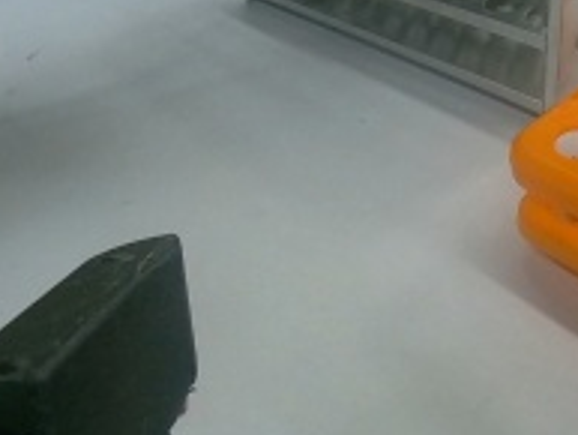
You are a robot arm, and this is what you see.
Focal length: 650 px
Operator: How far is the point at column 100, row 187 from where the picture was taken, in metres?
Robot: 0.320 m
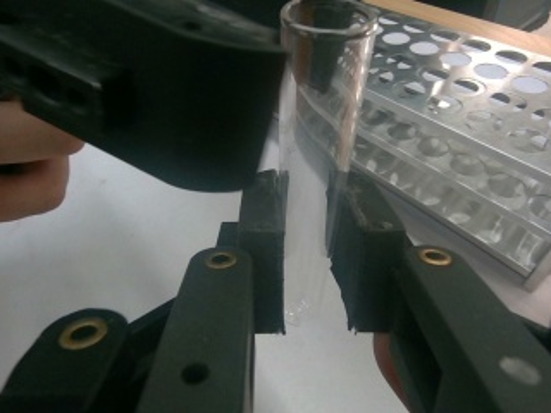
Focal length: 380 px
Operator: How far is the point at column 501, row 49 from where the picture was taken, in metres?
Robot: 0.239 m
